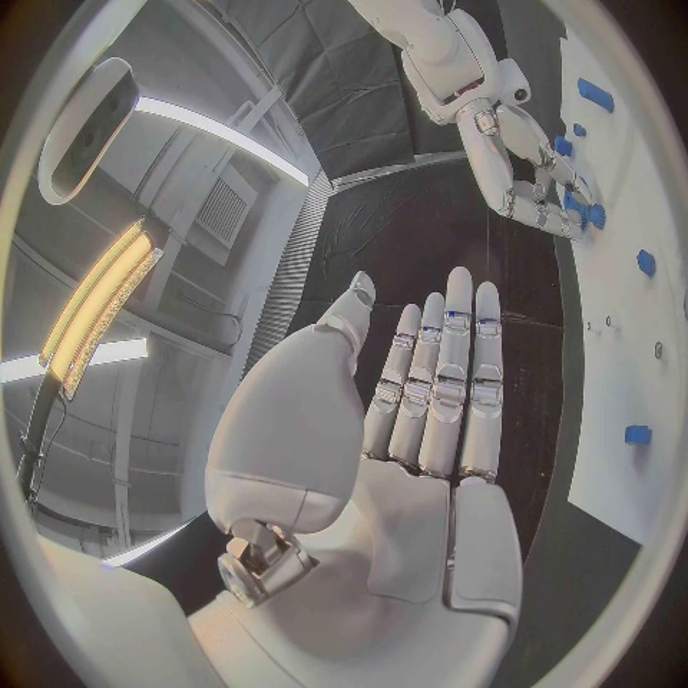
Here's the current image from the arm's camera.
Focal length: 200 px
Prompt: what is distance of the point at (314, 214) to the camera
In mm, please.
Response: 1459 mm or so.

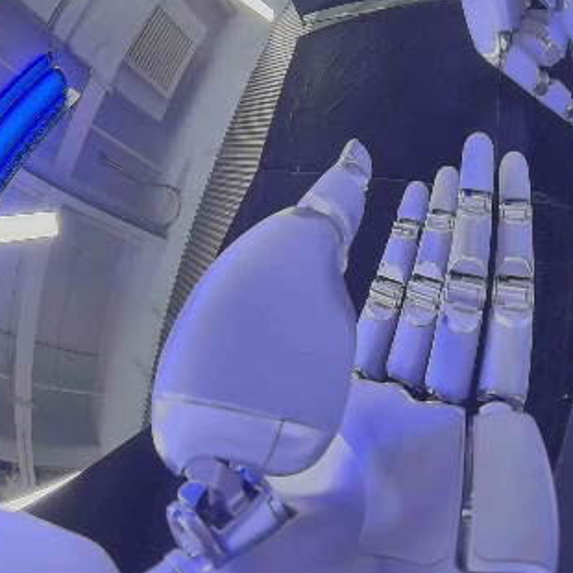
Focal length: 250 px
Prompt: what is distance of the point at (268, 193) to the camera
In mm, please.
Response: 1131 mm or so.

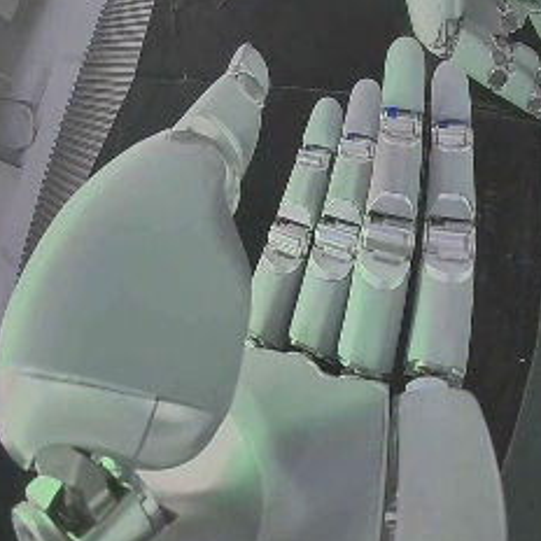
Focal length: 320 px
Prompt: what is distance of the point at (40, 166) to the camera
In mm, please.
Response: 1352 mm or so.

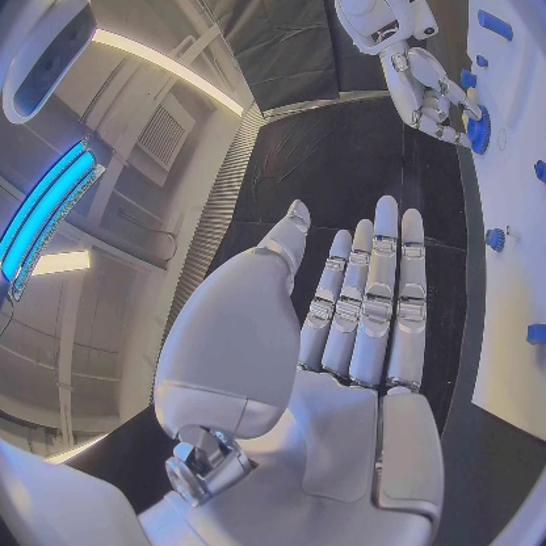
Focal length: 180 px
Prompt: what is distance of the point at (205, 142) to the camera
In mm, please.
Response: 1869 mm or so.

